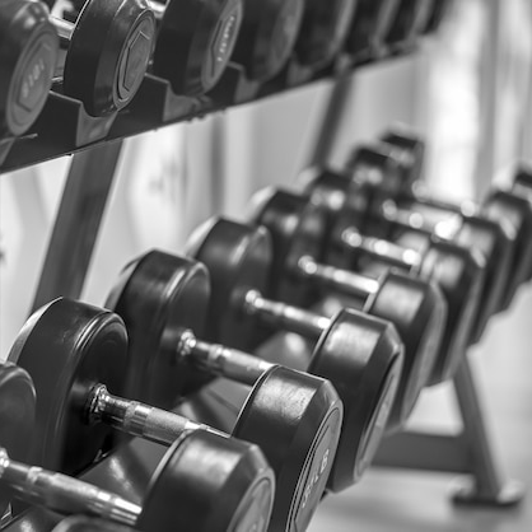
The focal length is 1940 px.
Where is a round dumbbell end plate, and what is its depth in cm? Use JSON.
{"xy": [360, 387], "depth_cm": 192.0}
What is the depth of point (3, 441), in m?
1.641
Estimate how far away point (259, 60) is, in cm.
206.4
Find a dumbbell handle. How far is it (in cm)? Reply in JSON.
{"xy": [55, 489], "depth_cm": 164.0}
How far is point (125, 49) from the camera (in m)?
1.653
